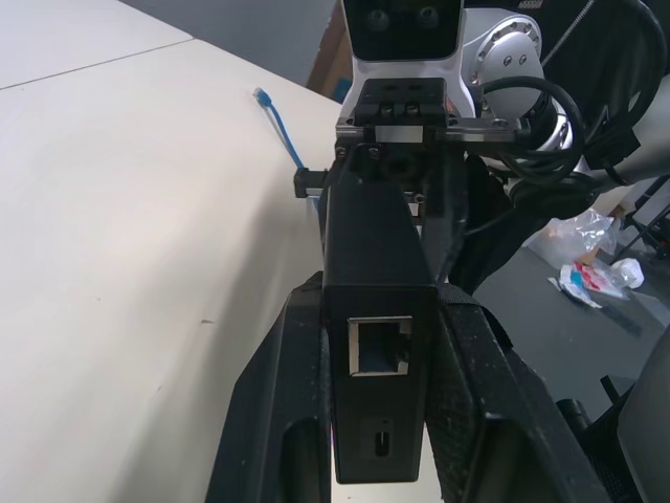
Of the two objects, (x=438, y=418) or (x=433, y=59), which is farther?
(x=433, y=59)

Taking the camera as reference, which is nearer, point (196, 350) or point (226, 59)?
point (196, 350)

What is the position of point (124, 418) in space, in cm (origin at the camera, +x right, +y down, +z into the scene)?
(-8.9, 7.0, 17.3)

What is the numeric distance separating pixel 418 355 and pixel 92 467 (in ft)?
0.482

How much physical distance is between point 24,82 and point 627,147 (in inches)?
18.69

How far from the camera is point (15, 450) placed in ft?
0.492

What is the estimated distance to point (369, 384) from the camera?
0.080 meters

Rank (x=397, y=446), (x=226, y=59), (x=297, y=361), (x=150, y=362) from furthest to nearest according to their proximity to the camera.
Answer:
(x=226, y=59) → (x=150, y=362) → (x=397, y=446) → (x=297, y=361)

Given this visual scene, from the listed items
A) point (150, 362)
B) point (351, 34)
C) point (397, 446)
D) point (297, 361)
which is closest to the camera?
point (297, 361)

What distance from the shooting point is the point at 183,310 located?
8.93 inches

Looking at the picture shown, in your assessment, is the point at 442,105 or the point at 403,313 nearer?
the point at 403,313

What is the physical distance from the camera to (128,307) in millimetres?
213

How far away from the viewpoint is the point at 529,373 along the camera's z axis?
0.065 metres

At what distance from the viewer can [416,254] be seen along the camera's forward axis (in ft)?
0.282

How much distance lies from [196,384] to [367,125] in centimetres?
14.3

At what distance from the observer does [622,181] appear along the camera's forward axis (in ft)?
1.004

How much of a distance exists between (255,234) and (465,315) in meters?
0.248

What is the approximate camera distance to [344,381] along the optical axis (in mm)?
80

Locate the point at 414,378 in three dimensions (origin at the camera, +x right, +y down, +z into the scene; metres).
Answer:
(0.015, 0.024, 0.079)

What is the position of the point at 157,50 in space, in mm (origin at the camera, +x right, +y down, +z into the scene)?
(-226, -257, 520)

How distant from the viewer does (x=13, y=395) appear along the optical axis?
16.3 centimetres

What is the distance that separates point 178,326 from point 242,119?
30.6 cm

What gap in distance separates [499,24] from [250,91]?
38.3cm
